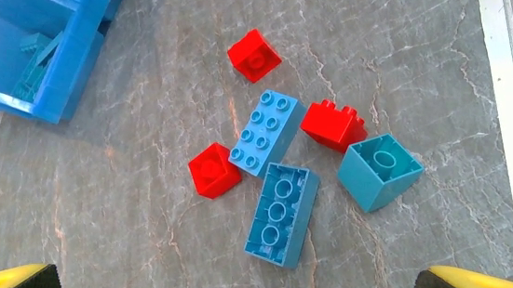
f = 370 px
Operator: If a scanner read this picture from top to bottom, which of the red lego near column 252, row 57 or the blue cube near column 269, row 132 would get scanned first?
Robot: The red lego
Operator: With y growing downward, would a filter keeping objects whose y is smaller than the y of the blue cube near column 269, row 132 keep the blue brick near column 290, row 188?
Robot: No
